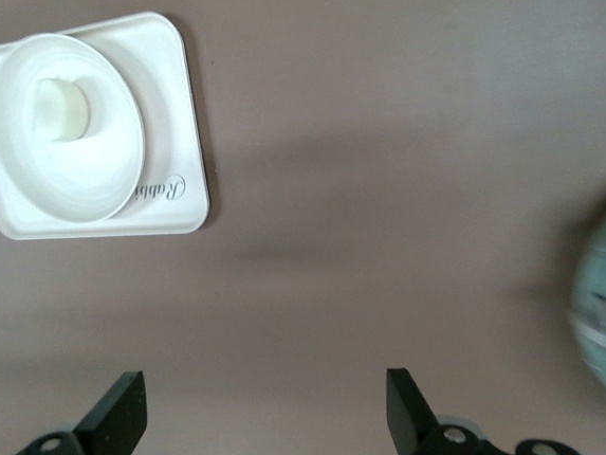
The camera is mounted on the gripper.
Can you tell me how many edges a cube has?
Twelve edges

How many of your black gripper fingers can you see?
Two

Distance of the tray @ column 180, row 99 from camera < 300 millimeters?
No.

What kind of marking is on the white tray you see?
It has dark printed lettering that appears upside down, with a small logo beside it.

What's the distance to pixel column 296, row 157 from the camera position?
Approximately 398 millimeters.

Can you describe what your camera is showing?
A white tray holding a round white dish with a small pale object in it sits on a plain brownish-grey surface, with a pale teal object at the right edge and my black gripper fingers at the bottom.

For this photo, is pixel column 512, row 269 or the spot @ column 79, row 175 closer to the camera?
Closer: pixel column 512, row 269

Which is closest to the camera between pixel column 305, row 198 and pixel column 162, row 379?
Pixel column 305, row 198 is closer.

